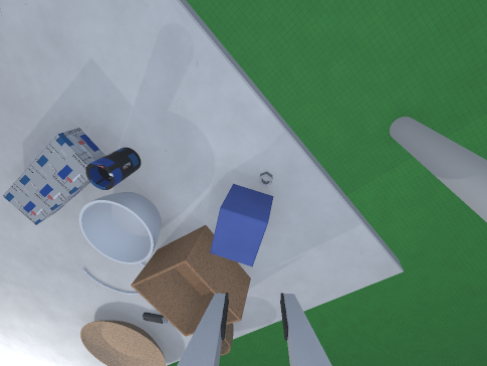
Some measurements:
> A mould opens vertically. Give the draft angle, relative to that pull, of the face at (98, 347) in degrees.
54°
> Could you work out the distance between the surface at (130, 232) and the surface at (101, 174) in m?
0.132 metres
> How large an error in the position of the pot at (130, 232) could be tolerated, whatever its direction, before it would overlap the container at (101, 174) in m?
0.022 metres
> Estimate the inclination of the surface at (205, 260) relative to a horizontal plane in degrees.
90°
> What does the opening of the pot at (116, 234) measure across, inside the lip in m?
0.105 metres
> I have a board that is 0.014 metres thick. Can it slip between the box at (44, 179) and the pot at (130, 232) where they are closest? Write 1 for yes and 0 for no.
1
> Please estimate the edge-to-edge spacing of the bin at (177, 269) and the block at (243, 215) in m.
0.026 metres
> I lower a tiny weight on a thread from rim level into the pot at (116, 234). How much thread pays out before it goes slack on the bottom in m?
0.045 metres
